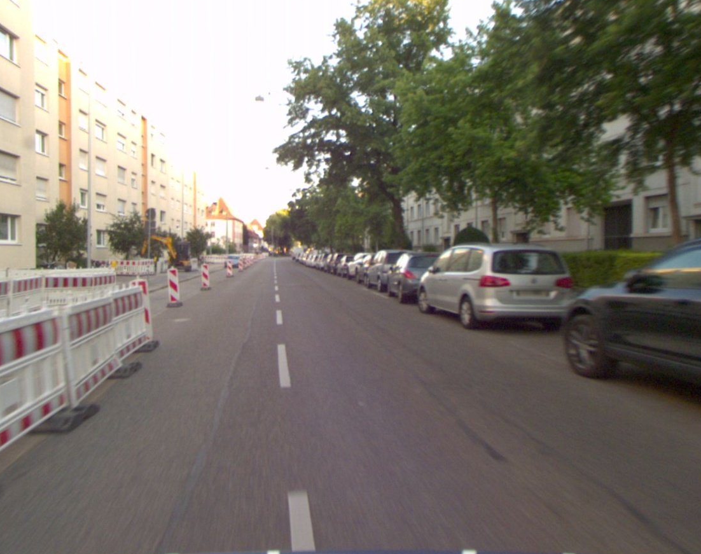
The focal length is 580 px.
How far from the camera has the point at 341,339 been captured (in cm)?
1078

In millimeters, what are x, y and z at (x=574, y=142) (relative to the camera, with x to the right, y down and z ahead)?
(5182, -3215, 14647)

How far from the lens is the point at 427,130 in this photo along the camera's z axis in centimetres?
2299

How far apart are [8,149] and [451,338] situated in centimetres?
2228

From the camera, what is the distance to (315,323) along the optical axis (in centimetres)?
1332

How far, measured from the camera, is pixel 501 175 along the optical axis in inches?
818

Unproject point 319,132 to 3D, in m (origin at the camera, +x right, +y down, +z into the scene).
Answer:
(-2.49, -10.11, 40.40)

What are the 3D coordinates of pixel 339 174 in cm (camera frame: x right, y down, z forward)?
(-112, -706, 3999)

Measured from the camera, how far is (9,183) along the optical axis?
2391cm

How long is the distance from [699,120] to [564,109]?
2.56 meters

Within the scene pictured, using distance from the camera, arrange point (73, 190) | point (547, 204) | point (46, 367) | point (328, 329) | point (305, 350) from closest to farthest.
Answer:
point (46, 367), point (305, 350), point (328, 329), point (547, 204), point (73, 190)

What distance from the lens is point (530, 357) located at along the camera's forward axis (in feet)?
30.9

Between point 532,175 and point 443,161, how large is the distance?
339 centimetres

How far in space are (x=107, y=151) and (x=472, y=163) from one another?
32057mm

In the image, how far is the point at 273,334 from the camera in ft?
38.0

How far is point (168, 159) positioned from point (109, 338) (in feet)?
193

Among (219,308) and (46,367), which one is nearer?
(46,367)

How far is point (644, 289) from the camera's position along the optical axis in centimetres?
625

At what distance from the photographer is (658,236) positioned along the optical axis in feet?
91.5

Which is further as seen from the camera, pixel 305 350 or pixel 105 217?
pixel 105 217

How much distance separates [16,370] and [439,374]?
5111 millimetres

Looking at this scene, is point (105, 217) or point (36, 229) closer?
point (36, 229)

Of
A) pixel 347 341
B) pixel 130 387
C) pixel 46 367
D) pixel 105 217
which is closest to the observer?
pixel 46 367
